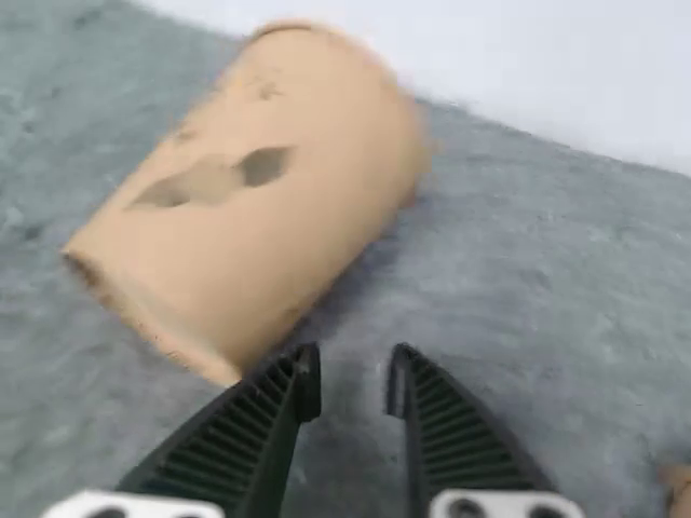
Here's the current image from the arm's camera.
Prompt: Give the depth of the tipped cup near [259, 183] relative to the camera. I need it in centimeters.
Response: Its depth is about 12.2 cm.

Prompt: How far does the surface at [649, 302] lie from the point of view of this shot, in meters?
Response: Its depth is about 0.194 m.

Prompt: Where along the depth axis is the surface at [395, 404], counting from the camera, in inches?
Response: Approximately 4.8 in.

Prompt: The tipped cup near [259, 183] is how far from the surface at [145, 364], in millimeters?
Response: It's about 75 mm.

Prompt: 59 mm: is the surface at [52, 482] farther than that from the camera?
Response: yes

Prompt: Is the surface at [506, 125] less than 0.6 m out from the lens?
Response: yes

